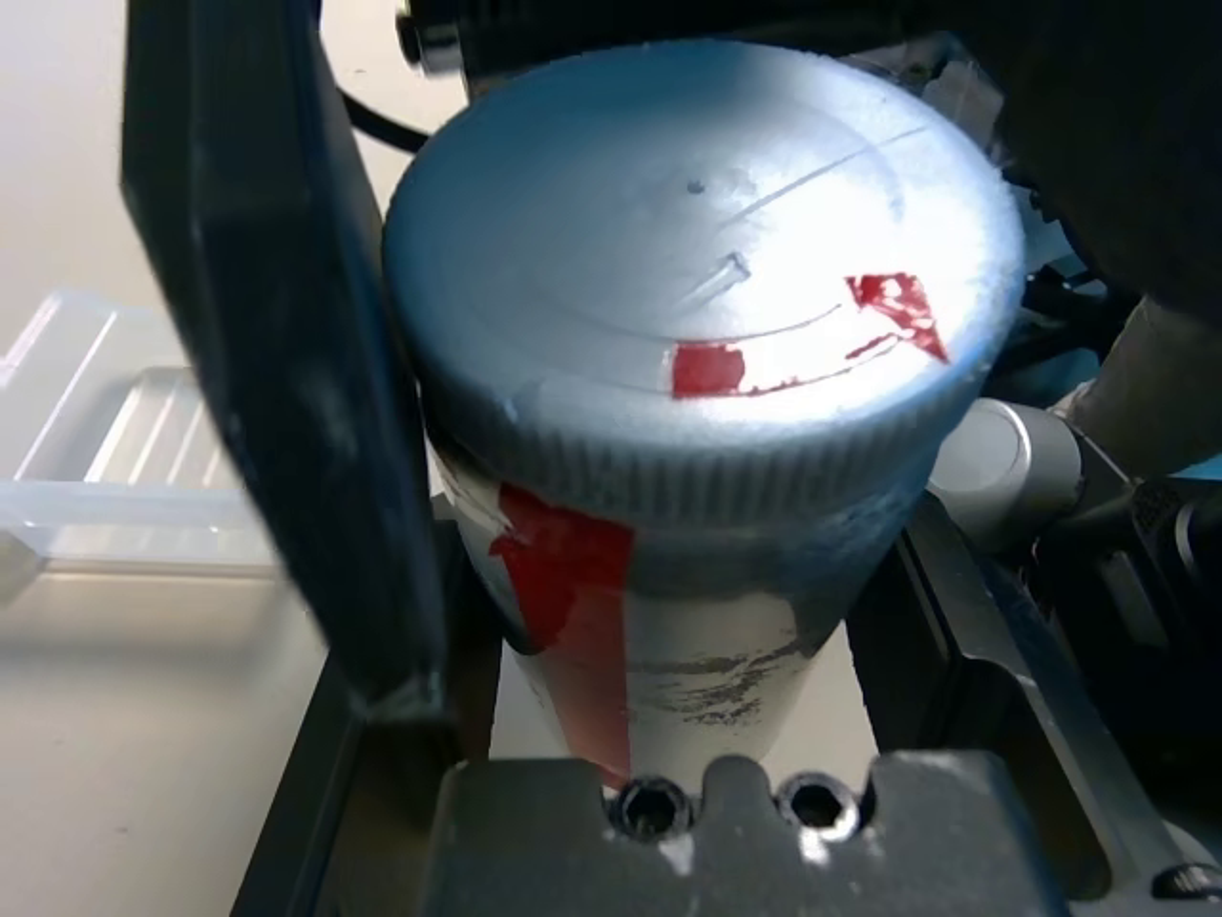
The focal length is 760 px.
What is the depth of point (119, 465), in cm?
26.6
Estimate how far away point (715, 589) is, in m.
0.08
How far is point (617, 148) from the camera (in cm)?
7.9
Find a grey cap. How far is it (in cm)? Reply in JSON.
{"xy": [707, 277], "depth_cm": 6.9}
